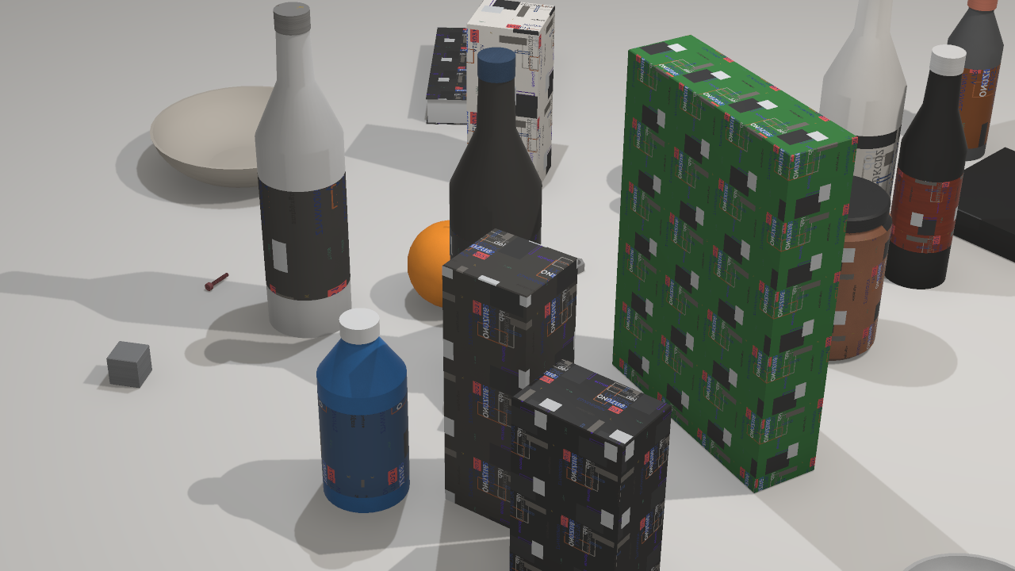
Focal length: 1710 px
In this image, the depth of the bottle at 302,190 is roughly 145 cm.
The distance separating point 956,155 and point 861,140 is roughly 9 cm.
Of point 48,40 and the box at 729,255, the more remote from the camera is point 48,40.
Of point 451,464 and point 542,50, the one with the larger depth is point 542,50.
